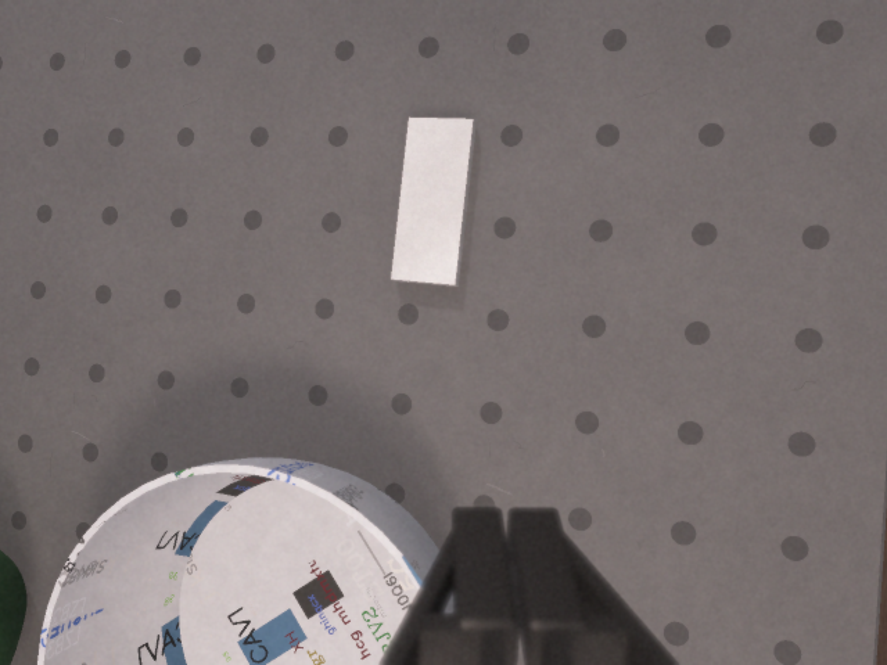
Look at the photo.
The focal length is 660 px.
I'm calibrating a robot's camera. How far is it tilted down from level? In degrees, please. 78
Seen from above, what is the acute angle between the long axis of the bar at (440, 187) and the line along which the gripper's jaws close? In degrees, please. 84
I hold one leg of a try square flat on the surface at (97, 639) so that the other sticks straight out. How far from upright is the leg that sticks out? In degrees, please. 83
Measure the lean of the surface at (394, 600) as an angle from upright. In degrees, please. 90
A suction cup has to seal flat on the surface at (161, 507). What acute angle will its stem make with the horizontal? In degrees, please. 9
